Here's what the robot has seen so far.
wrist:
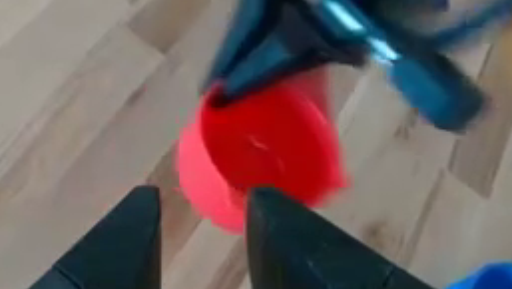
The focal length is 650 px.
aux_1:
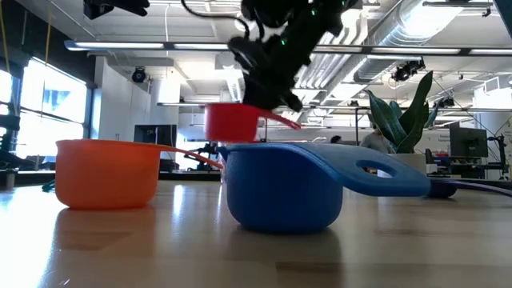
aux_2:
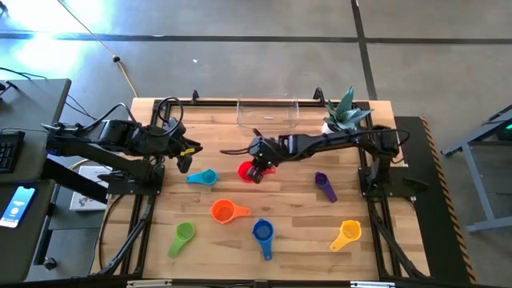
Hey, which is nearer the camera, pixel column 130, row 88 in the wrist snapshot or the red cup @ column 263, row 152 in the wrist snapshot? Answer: red cup @ column 263, row 152 in the wrist snapshot
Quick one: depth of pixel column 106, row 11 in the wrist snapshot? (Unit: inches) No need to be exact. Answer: 18
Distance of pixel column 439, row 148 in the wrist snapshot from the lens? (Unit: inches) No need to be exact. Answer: 21
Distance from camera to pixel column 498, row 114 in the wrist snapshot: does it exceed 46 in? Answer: Nope
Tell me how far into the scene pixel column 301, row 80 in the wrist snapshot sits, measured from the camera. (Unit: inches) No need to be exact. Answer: 13
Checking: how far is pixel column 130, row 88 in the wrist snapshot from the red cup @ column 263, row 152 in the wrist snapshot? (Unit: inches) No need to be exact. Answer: 6
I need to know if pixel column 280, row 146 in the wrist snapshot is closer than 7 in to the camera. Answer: Nope
